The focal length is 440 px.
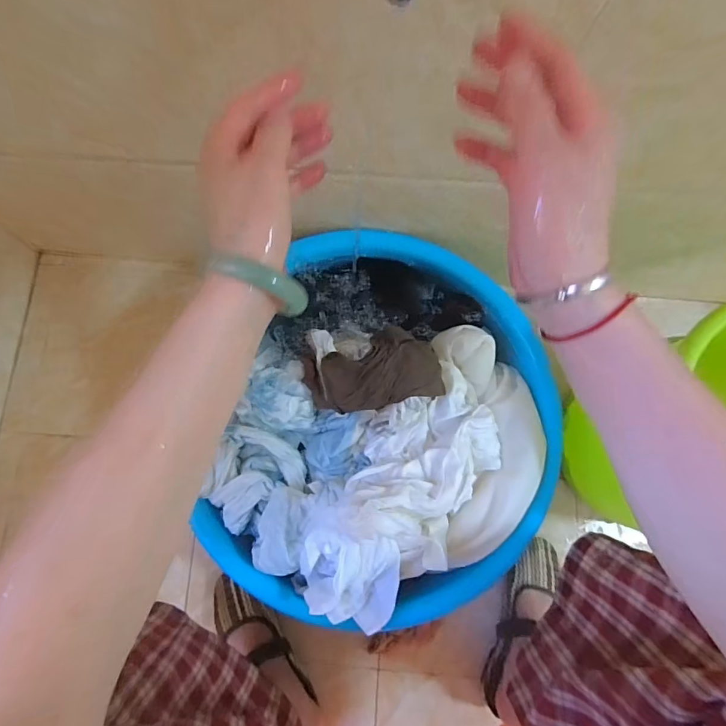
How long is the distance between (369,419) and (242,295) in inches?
14.39

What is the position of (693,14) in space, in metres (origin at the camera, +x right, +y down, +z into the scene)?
(0.219, -0.233, 0.309)

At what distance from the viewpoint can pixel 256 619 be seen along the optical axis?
62.9 cm

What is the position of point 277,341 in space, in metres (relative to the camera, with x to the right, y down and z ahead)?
(-0.119, -0.030, 0.589)

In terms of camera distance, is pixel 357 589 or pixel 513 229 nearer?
pixel 513 229

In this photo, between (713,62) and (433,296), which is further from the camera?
(433,296)

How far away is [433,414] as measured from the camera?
1.845 ft

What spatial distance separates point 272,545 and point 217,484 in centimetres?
9.8

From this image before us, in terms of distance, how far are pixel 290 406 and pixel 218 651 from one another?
0.302 meters

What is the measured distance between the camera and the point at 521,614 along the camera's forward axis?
64.8cm

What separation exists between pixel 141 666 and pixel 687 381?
49.0cm

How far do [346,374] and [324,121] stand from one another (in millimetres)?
289

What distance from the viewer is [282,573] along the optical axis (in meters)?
0.517

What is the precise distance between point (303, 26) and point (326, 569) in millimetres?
521

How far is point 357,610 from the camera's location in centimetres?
50.3

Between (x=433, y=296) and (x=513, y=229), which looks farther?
(x=433, y=296)

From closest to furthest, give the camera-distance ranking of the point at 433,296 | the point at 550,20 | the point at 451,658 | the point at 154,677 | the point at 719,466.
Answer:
1. the point at 719,466
2. the point at 550,20
3. the point at 154,677
4. the point at 433,296
5. the point at 451,658

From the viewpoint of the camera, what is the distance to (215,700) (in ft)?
1.556

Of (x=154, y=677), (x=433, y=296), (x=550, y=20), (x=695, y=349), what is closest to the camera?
(x=550, y=20)

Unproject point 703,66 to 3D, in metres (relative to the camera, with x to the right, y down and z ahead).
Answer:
(0.253, -0.222, 0.348)

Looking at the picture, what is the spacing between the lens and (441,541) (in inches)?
19.42

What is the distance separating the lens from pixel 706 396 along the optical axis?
0.774ft

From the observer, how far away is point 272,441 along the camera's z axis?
1.841ft
